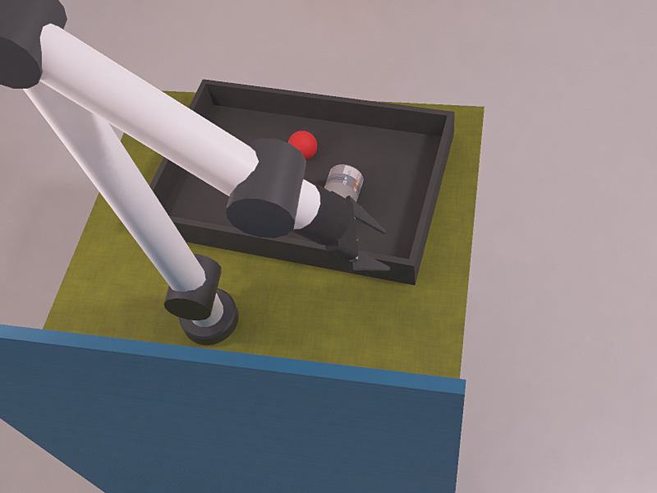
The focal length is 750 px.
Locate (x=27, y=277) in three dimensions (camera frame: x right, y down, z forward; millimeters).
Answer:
(-972, 99, 2412)

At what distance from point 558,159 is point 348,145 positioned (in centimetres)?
99.9

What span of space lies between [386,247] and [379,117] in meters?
0.329

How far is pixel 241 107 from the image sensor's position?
1.799m

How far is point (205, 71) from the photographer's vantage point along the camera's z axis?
9.282ft

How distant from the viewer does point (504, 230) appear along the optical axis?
2.296 m

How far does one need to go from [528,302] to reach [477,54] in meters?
1.023

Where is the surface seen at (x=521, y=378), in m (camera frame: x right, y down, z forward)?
(0.525, 0.359, 2.037)

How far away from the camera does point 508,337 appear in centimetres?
210.6

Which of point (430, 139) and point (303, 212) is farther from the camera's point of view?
point (430, 139)

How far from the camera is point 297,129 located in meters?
1.747

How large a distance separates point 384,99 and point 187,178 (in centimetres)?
113.4

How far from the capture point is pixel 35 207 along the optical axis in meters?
2.567

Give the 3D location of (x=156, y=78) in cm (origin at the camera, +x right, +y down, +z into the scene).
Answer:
(-65.4, -63.9, 284.1)

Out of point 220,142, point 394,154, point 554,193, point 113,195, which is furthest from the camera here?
point 554,193

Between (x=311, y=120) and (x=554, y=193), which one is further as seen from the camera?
(x=554, y=193)

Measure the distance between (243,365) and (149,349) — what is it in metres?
0.136

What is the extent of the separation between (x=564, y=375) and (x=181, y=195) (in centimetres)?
113.1

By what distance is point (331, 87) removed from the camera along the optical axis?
2.708 metres

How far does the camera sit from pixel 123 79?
889mm

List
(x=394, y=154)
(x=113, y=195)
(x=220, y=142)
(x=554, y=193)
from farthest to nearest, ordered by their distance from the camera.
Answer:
(x=554, y=193), (x=394, y=154), (x=113, y=195), (x=220, y=142)

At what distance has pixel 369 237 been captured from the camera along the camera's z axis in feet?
5.123
